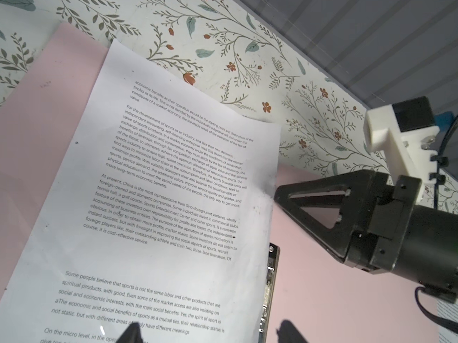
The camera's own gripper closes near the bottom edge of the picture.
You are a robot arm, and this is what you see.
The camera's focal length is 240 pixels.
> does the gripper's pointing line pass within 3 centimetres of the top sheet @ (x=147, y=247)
Nope
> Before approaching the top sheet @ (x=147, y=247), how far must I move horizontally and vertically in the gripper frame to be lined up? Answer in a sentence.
To center the top sheet @ (x=147, y=247) on the tool axis, the gripper moves 5.5 centimetres to the left and 4.6 centimetres down.
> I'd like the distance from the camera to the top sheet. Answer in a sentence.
The picture puts the top sheet at a depth of 21.7 centimetres.
